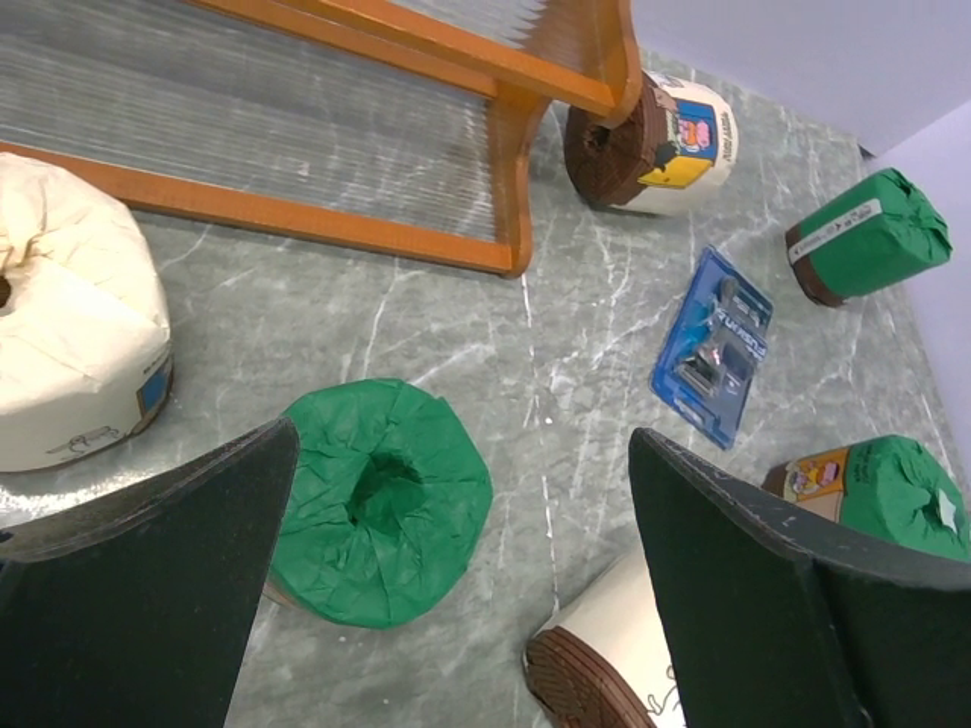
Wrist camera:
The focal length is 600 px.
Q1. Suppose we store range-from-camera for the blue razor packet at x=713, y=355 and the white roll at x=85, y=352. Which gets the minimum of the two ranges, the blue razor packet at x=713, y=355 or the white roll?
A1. the white roll

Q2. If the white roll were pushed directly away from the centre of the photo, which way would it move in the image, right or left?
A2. left

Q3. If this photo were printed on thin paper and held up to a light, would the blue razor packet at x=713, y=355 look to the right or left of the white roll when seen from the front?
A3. right

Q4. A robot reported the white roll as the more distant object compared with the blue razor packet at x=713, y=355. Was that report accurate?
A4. no

